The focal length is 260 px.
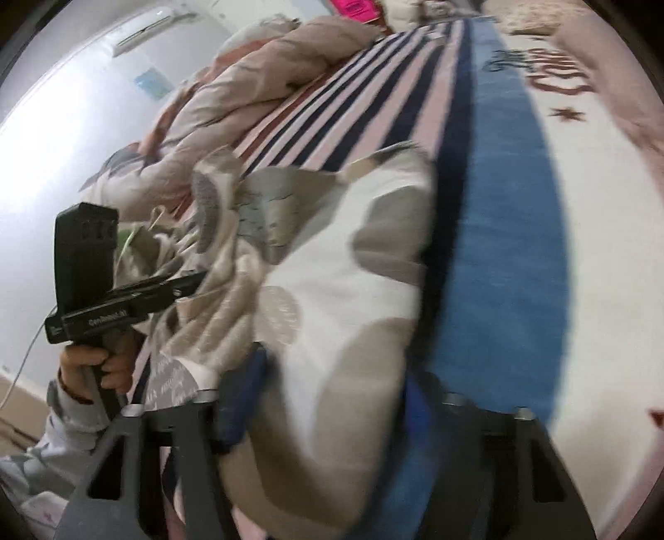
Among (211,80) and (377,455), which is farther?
(211,80)

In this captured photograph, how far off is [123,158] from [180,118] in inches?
8.30

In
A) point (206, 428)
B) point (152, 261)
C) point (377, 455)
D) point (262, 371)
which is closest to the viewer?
point (206, 428)

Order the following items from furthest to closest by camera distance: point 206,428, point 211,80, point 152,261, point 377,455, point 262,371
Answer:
point 211,80 > point 152,261 > point 262,371 > point 377,455 > point 206,428

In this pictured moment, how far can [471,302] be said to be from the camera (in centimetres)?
11.0

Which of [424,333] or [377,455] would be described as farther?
[424,333]

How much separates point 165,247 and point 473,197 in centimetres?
36.9

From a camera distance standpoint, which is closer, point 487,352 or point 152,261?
point 487,352

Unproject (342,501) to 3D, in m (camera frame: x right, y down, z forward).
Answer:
(0.007, 0.093, 0.079)

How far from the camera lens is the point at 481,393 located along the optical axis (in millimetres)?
87

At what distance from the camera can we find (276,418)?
101 mm

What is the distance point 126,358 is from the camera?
0.577 ft

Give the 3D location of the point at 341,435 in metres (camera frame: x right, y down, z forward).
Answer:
(0.006, 0.060, 0.087)

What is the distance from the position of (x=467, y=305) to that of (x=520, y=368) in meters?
0.041

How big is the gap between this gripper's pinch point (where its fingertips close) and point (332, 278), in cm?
3.9

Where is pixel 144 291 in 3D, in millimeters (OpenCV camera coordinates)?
(-126, 6, 144)

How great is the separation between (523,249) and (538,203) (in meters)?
0.038

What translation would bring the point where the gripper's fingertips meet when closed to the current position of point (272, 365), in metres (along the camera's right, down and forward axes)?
(-0.027, 0.003, -0.011)

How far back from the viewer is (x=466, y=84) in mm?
210

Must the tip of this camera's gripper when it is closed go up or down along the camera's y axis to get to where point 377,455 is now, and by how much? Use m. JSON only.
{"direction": "down", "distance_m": 0.034}

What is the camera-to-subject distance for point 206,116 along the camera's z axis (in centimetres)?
54.5

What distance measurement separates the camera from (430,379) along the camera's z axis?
0.283ft

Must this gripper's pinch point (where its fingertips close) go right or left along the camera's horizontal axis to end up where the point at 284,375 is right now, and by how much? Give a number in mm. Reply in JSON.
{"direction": "left", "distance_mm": 21}

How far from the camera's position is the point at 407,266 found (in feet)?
0.391

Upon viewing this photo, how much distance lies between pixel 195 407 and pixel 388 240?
0.375 ft

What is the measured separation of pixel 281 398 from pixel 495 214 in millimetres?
153

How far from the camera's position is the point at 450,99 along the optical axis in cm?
21.0
